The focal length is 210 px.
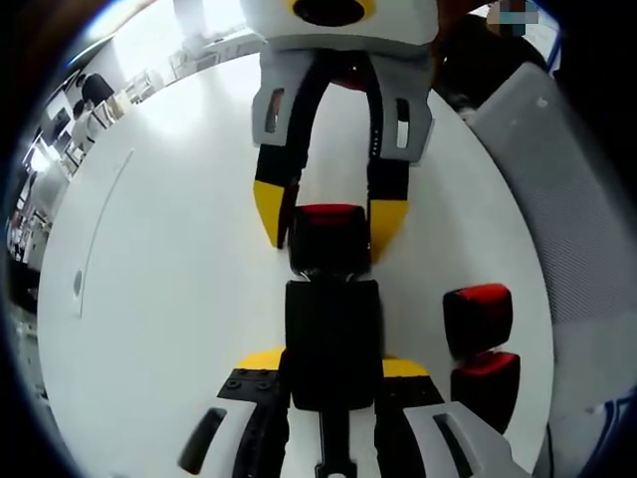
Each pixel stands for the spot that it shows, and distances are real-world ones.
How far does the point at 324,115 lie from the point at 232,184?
0.136m

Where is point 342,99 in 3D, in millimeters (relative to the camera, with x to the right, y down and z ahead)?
(20, -207, 228)

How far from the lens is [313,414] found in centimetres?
10.7

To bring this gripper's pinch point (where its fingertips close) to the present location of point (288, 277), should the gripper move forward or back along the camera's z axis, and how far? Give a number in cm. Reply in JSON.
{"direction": "forward", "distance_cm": 2.5}

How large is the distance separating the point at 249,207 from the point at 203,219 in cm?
4.4

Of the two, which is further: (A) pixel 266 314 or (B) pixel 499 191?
(B) pixel 499 191

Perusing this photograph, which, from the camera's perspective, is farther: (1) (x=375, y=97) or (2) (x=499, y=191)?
(2) (x=499, y=191)

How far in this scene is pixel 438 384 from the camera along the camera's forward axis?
112mm

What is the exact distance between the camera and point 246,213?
0.159 metres

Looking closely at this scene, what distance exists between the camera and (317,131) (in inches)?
7.76

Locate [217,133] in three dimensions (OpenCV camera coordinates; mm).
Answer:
(-136, -147, 204)

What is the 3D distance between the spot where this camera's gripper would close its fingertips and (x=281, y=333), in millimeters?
36

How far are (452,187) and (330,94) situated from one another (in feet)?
0.679

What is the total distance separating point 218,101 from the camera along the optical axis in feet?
0.800

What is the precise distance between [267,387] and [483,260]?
0.592 ft

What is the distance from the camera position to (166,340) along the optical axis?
120 millimetres

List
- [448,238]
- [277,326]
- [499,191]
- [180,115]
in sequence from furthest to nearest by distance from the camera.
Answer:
[180,115] > [499,191] > [448,238] > [277,326]

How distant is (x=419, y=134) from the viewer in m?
0.090

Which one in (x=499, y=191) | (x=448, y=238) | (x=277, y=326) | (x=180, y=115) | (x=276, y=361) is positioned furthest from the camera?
(x=180, y=115)

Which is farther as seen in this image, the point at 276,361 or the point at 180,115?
the point at 180,115

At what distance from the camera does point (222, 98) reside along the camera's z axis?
0.811 feet

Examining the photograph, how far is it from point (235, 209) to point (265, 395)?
0.143 m

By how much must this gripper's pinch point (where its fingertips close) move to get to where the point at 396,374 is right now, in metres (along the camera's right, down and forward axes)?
(0.027, -0.005, -0.037)

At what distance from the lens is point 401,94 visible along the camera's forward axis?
0.260 feet

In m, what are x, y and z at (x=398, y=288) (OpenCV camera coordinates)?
(0.048, 0.024, 0.138)

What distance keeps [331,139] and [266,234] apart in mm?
119

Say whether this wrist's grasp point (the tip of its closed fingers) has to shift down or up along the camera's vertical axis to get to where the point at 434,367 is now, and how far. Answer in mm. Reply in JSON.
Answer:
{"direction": "down", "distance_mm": 20}
